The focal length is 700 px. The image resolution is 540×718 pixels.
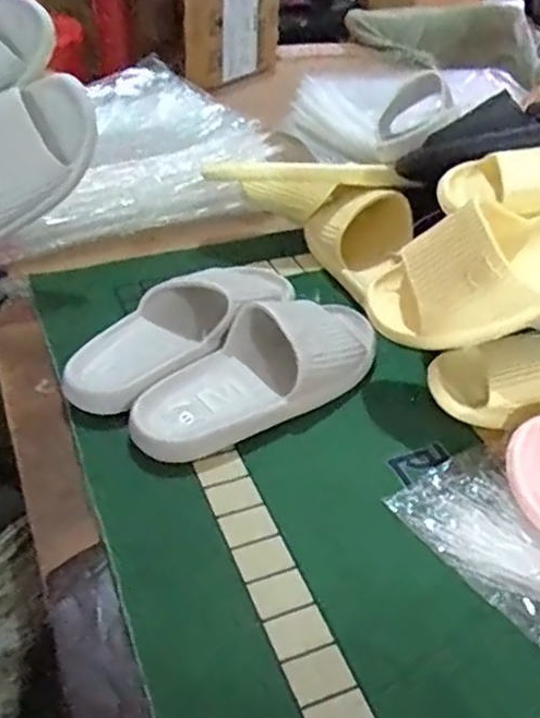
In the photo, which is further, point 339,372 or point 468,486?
point 339,372

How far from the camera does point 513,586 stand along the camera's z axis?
1.590 ft

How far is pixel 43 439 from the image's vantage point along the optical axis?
601mm

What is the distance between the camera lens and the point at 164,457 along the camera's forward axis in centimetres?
56.9

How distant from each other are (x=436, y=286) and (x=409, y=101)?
46.1 cm

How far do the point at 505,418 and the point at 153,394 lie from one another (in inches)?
11.86

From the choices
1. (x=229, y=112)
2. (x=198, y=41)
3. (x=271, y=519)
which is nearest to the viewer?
(x=271, y=519)

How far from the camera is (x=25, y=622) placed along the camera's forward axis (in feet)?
1.81

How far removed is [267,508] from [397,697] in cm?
16.7

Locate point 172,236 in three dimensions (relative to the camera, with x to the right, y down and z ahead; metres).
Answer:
(-0.122, -0.153, 0.882)

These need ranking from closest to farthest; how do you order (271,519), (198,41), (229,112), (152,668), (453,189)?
1. (152,668)
2. (271,519)
3. (453,189)
4. (229,112)
5. (198,41)

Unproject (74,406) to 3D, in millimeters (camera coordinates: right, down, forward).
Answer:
(-169, 42, 603)

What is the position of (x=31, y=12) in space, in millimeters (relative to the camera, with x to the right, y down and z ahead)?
(-246, -356, 725)

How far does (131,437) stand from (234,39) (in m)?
1.01

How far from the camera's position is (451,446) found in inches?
23.37

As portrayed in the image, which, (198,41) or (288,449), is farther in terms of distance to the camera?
(198,41)

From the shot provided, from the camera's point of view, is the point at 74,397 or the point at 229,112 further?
the point at 229,112

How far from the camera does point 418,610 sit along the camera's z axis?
476 mm

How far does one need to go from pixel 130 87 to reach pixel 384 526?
0.83 meters

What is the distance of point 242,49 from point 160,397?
3.258 feet

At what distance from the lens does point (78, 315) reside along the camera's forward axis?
0.75 metres

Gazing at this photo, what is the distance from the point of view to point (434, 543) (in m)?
0.52

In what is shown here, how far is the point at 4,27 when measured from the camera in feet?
2.29
